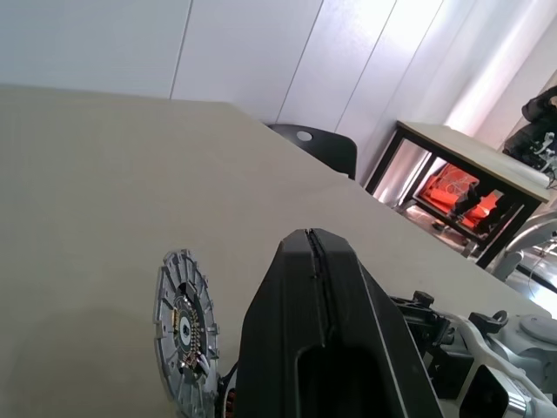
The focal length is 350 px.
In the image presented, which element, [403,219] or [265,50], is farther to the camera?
[265,50]

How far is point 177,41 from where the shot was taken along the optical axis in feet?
2.087

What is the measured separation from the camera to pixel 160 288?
165 millimetres

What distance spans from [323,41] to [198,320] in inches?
36.23

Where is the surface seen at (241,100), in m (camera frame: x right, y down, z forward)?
(-0.089, -0.270, 0.842)

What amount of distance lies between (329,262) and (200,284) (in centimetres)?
13.8

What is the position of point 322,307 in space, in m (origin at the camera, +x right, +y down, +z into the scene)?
(0.008, 0.018, 0.064)

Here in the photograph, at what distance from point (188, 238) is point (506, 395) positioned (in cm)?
28.5

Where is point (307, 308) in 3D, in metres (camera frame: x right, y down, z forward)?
(0.006, 0.018, 0.063)

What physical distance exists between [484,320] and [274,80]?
76.4 cm

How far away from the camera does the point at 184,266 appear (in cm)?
18.6

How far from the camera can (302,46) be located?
884mm

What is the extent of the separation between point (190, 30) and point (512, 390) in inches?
27.59

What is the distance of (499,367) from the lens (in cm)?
21.3

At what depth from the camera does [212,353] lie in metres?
0.181

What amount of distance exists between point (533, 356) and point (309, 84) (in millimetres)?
862

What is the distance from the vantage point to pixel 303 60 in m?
0.913

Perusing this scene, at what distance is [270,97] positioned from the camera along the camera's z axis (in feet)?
2.956

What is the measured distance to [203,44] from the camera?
681mm
